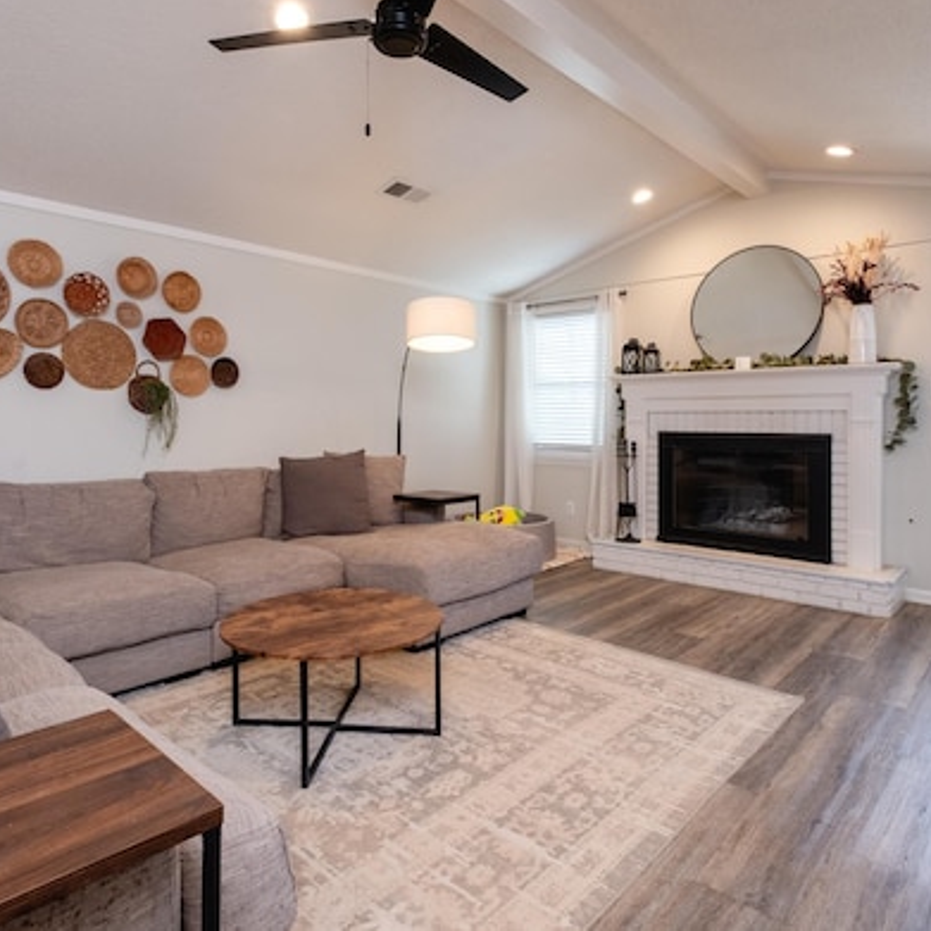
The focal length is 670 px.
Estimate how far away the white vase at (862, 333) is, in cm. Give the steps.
Edges: (862, 303), (862, 364)
Actual span ≈ 38.9 cm
Span in the image = 364 - 303 = 61 px
Depth = focal length · actual span / span in the image = 670 · 38.9 / 61 = 427.3 cm
